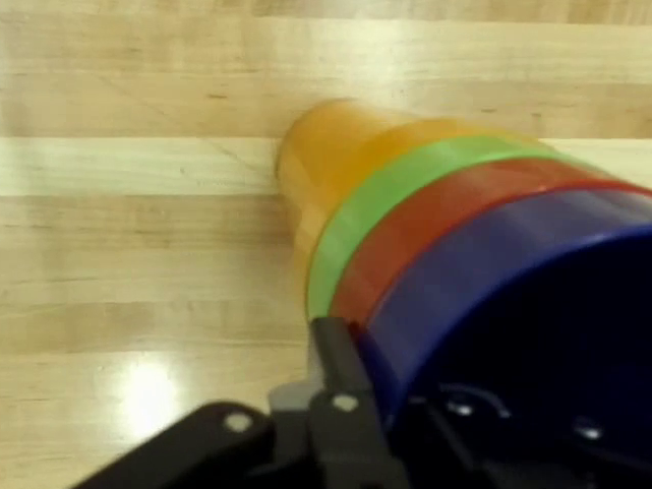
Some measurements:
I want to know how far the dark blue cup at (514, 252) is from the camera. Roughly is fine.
137 millimeters
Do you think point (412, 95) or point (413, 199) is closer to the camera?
point (413, 199)
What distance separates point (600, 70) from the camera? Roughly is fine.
375 millimeters
